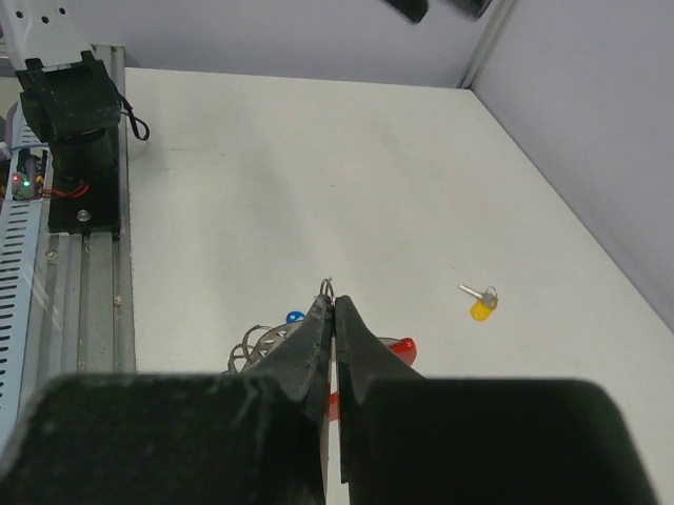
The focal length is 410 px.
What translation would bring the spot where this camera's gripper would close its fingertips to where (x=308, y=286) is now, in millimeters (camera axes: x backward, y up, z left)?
(-333, -19, 34)

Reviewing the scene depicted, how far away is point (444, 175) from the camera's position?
2.265 feet

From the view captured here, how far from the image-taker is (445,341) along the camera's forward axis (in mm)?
484

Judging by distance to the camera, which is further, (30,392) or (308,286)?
(308,286)

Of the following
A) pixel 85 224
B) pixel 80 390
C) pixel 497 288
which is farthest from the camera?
pixel 497 288

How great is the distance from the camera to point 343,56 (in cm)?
82.4

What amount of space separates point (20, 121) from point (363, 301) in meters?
0.506

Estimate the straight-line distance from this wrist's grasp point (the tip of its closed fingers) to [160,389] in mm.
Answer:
117

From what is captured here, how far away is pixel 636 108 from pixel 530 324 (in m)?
0.396

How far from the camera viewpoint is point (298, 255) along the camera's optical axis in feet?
1.668

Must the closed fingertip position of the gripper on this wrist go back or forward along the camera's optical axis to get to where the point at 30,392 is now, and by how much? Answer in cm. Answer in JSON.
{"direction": "forward", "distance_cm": 19.7}

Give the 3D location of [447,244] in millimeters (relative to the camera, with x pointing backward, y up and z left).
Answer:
(-586, 15, -155)

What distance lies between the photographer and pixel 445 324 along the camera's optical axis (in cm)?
49.9

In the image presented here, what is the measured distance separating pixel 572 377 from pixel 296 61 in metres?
0.717

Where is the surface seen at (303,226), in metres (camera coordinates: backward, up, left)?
(-0.539, 0.038, 0.046)

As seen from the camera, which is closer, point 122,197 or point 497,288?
point 122,197

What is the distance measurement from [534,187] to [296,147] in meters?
0.434

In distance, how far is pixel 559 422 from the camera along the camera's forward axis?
32 millimetres

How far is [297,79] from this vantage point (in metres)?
0.763

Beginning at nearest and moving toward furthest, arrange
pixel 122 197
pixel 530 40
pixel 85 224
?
pixel 85 224
pixel 122 197
pixel 530 40

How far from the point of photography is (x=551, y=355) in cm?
51.0

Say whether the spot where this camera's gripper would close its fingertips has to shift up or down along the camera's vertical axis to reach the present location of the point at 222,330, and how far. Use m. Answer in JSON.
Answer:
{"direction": "down", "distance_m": 0.060}

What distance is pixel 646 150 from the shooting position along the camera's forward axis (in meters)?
0.624

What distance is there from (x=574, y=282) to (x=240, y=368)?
496mm

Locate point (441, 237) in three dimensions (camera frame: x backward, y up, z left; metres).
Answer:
(-0.593, 0.026, -0.149)

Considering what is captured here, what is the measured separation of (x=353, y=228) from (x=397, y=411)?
0.529 metres
